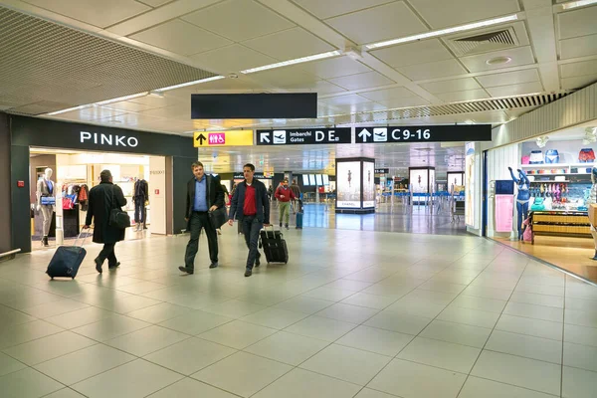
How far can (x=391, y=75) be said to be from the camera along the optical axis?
5738 millimetres

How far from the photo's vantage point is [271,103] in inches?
245

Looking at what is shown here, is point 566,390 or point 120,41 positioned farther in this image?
point 120,41

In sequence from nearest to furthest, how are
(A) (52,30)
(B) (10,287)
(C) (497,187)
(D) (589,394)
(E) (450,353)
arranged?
(D) (589,394), (E) (450,353), (A) (52,30), (B) (10,287), (C) (497,187)

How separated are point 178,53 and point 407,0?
2.65 m

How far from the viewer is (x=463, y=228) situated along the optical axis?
13.1 meters

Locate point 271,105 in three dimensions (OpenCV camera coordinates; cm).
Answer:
(-42, -143, 621)

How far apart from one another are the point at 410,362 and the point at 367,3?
295cm

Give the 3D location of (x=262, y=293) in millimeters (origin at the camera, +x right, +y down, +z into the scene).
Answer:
(-448, 1159, 4977)

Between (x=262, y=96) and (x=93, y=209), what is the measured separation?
3.21 meters

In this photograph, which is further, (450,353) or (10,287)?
(10,287)

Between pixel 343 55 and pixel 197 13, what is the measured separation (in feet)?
6.15

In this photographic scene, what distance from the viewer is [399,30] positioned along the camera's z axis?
13.4ft

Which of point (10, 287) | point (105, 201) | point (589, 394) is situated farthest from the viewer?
point (105, 201)

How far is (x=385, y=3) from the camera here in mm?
3488

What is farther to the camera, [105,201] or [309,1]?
[105,201]

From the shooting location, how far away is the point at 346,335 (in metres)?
3.52

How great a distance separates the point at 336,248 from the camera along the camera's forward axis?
28.7 feet

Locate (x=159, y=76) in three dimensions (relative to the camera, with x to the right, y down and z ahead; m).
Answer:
(-1.93, -1.71, 5.62)

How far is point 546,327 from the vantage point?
3738 millimetres

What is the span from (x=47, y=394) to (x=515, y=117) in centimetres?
961

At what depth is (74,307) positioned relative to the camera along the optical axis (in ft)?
14.3

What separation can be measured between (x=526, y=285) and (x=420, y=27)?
145 inches
